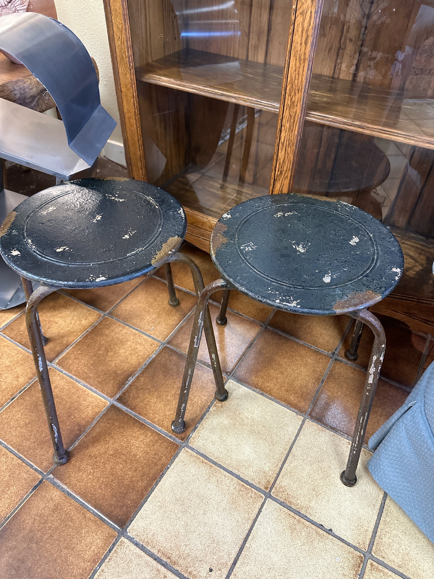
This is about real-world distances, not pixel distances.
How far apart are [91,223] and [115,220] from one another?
6 cm

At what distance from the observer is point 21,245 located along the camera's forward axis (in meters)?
0.92

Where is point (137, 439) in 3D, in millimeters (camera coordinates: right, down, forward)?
(-232, 437, 1210)

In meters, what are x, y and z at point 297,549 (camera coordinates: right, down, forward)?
(0.20, 0.63, 1.00)

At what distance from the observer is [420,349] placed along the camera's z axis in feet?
4.87

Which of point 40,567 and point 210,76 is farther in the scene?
point 210,76

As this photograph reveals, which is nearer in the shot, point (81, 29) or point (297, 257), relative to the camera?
point (297, 257)

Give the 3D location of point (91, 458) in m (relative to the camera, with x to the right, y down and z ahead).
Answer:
(-0.35, 0.47, 1.17)

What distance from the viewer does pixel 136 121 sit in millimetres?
1435

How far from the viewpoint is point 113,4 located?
1217 mm

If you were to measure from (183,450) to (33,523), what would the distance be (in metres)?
0.41

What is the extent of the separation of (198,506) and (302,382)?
0.51 meters

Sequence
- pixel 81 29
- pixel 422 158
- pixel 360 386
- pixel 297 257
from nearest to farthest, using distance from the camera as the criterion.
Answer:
pixel 297 257
pixel 422 158
pixel 360 386
pixel 81 29

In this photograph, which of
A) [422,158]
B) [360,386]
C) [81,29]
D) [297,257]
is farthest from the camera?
[81,29]

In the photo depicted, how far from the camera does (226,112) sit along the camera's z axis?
4.44ft

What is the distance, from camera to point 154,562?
3.21 ft

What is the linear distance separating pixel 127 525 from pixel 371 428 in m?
0.74

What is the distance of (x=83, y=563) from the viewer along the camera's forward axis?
0.97 meters

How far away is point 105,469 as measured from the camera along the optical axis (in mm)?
1141

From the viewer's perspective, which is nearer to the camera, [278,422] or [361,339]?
[278,422]

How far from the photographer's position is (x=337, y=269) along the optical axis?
867mm

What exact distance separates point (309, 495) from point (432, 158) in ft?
3.18

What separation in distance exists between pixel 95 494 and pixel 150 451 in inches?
6.9
